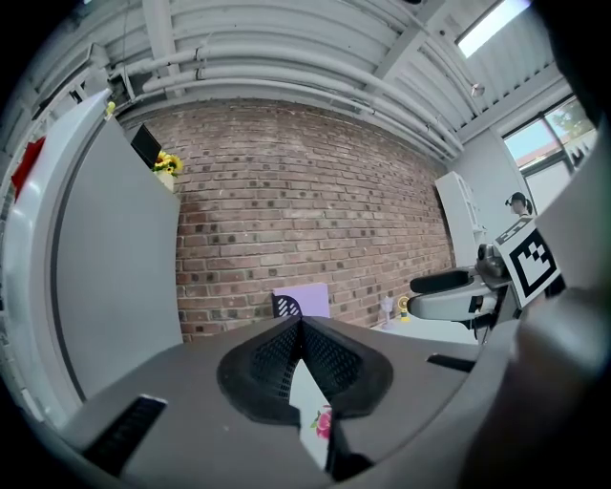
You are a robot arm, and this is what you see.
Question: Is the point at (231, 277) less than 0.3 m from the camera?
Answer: nope

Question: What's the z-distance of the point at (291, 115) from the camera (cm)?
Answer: 93.7 cm

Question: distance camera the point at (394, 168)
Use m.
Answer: 1.161 m

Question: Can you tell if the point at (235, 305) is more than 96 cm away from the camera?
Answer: nope

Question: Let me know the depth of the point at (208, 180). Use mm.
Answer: 668 mm

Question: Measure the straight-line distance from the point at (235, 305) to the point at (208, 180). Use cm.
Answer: 67.1 cm

